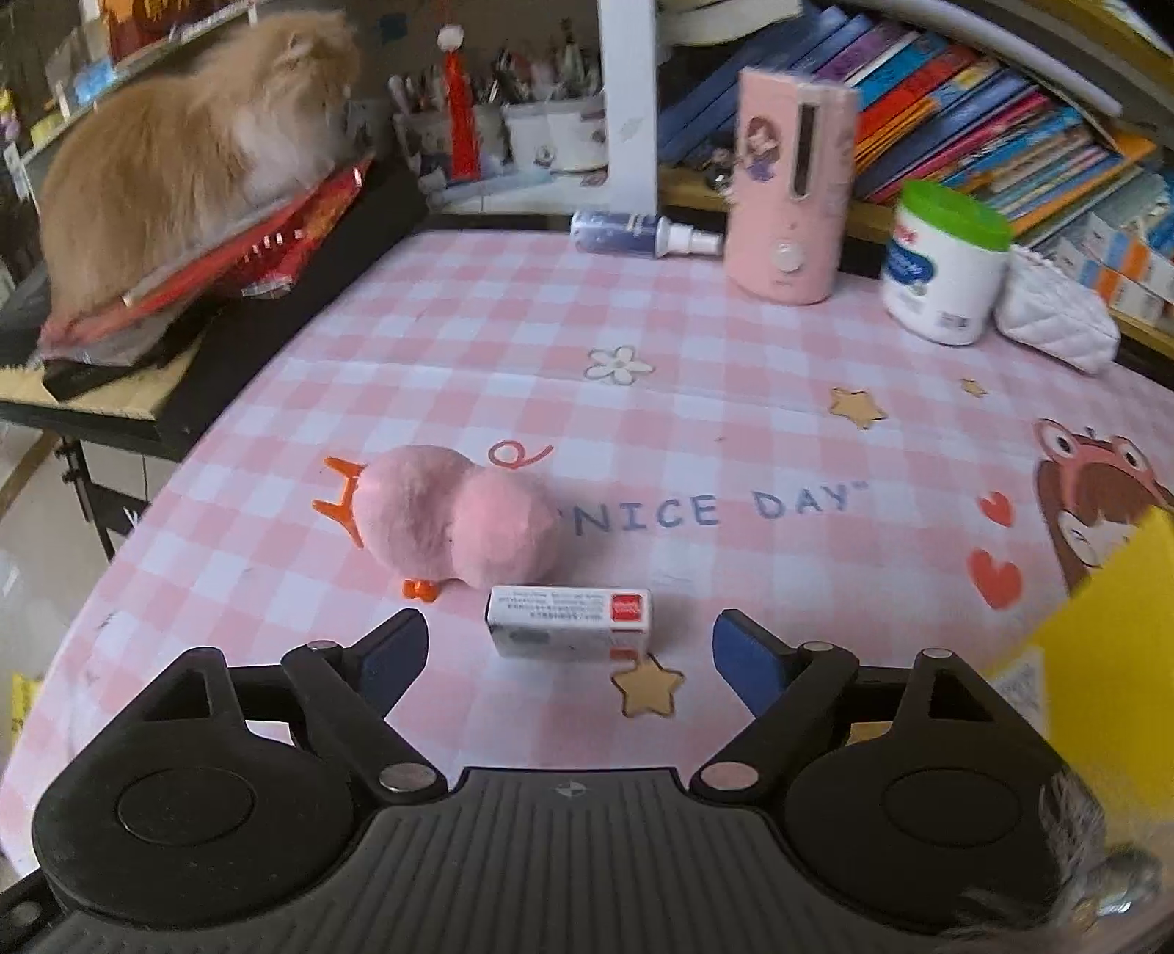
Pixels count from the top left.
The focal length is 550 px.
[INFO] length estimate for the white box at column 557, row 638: 54 mm
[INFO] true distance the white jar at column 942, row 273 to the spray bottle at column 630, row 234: 229 mm
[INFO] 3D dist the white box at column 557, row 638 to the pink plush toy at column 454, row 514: 54 mm
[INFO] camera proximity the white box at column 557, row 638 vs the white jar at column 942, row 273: the white box
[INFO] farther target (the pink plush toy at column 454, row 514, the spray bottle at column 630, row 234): the spray bottle
